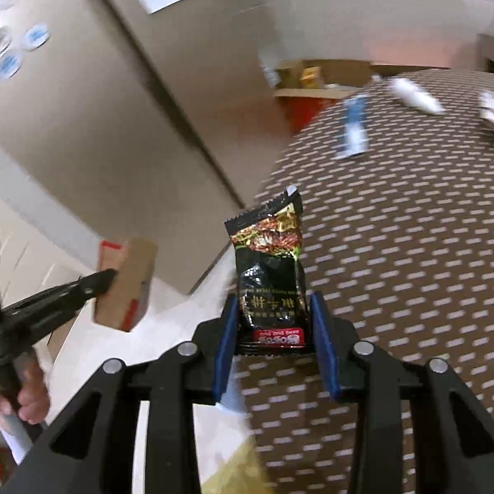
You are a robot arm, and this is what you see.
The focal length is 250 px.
Turn the photo upside down with a half-turn. Is the blue tube then to the right or left of the black snack wrapper?
=> left
A rope from the camera is just long enough to reach the blue tube. Would it reach the black snack wrapper too?
=> yes
Does reaching the black snack wrapper with the camera take a longer move than reaching the blue tube?
=> no
Scanning the photo from top to bottom, which of the blue tube or the black snack wrapper would you reach last?
=> the black snack wrapper
If I want to set a napkin beside the blue tube on the side away from the black snack wrapper, which side of the blue tube is that in the image, left or right?
=> right
